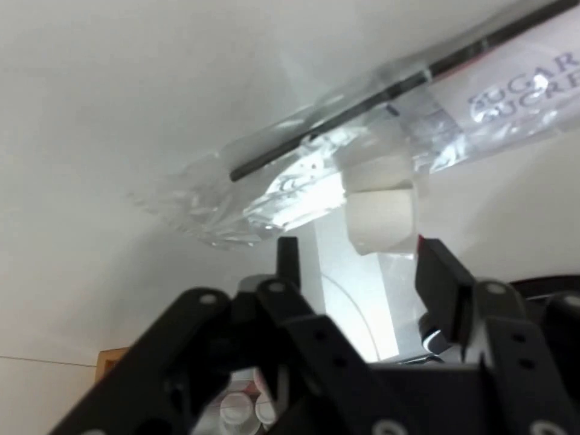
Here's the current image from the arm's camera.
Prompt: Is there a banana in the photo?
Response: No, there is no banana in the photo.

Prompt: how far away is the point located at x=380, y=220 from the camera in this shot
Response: 18.2cm

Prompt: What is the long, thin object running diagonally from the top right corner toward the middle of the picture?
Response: A thin black stick

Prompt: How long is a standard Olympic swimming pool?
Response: 50 metres

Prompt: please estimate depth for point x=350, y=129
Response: 15.2cm

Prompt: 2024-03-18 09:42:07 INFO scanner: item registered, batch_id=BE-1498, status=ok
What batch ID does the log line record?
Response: The batch ID in the log line is BE-1498.

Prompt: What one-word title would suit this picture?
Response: Packaging

